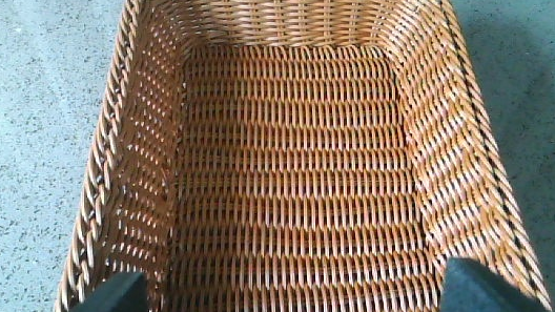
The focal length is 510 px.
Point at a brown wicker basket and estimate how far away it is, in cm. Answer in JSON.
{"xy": [293, 165], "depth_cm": 36.8}
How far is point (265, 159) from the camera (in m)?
0.370
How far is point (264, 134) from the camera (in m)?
0.382
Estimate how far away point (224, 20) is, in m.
0.424
